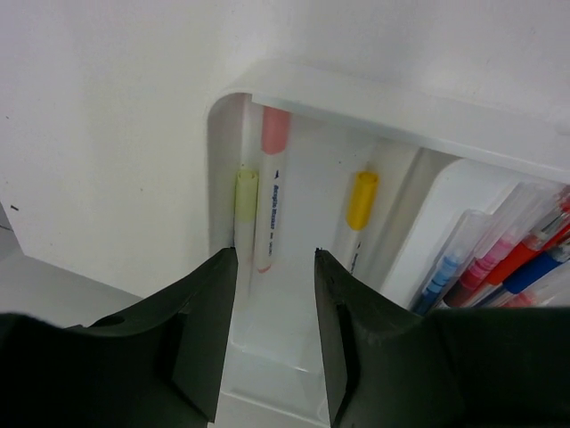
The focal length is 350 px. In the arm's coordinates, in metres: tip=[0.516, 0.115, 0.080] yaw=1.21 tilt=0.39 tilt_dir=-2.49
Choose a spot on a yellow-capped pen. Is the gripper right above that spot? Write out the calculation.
Yellow-capped pen: pixel (347, 242)
Spot straight below the gripper: (309, 186)
Gap right in the image: about 0.024 m
Gap up in the image: about -0.033 m
Image right, in the arm's axes = (cos(yaw), sin(yaw)) = (cos(1.21), sin(1.21)) = (0.353, 0.936)
Image up, in the arm's axes = (-sin(yaw), cos(yaw)) = (-0.936, 0.353)
Move = gap right * image right + gap up * image up = 0.024 * (0.353, 0.936) + (-0.033) * (-0.936, 0.353) = (0.039, 0.011) m
Target = tip + move = (0.516, 0.115) + (0.039, 0.011) = (0.555, 0.126) m
Distance to move = sqrt(0.039^2 + 0.011^2) = 0.041 m
Lined up (within 0.02 m)? 0.041 >= 0.02, so no
